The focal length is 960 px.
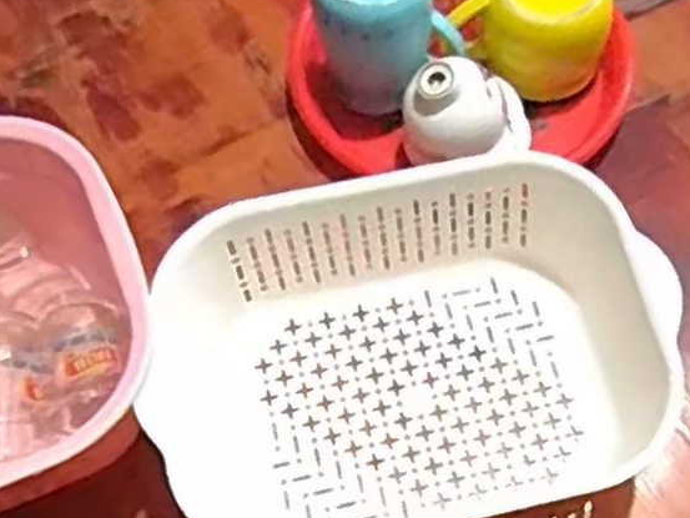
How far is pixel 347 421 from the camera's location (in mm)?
625

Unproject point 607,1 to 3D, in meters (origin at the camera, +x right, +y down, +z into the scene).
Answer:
(0.187, -0.183, 0.687)

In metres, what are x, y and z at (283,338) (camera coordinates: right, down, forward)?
(-0.041, 0.054, 0.655)

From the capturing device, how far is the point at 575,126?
0.716 m

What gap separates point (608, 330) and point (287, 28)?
0.348m

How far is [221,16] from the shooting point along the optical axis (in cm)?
80.9

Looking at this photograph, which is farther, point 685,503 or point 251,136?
point 251,136

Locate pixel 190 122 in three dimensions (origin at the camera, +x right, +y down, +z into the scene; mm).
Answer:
(-115, -102, 758)

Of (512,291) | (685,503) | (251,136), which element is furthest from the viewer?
(251,136)

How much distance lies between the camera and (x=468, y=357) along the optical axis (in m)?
0.639

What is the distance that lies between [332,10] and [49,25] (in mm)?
275

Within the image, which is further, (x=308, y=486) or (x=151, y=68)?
(x=151, y=68)

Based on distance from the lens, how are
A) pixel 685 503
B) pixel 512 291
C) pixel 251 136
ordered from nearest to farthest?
pixel 685 503 < pixel 512 291 < pixel 251 136

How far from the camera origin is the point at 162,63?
0.790 metres

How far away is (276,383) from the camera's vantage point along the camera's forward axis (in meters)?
0.642

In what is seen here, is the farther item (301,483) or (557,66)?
(557,66)

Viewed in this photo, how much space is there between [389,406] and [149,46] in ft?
1.194

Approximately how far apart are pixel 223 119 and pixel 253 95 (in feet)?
0.098

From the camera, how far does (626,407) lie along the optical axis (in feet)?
1.994

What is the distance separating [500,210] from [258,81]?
24.3 cm

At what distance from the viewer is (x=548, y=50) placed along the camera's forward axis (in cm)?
69.9

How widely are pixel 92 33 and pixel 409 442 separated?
1.404ft

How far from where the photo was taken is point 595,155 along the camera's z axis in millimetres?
696
